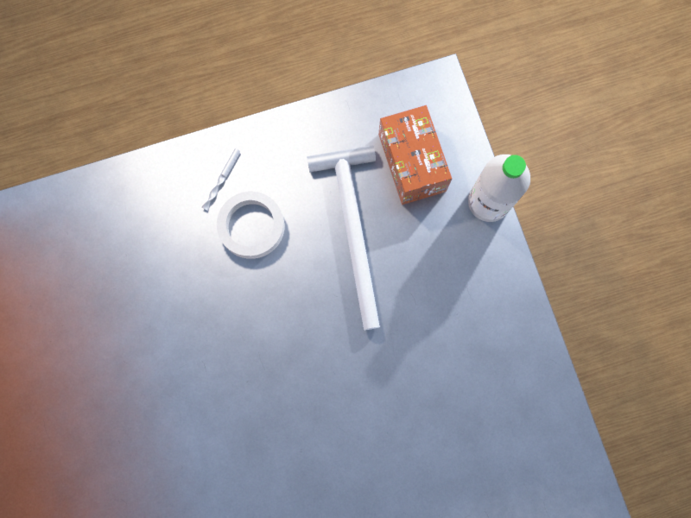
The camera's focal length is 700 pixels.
**Question:** Please tell me the depth of the bottle at (498, 187) as seen from the camera. (Unit: centimetres) No need to be exact. Digits only.
**Answer:** 100

**Question:** Please tell me the depth of the hammer at (352, 221) as seen from the camera. (Unit: centimetres) No need to be exact. Digits only.
**Answer:** 111

**Question:** Please tell me the depth of the box at (414, 154) as seen from the camera. (Unit: centimetres) No need to be exact. Digits only.
**Answer:** 109

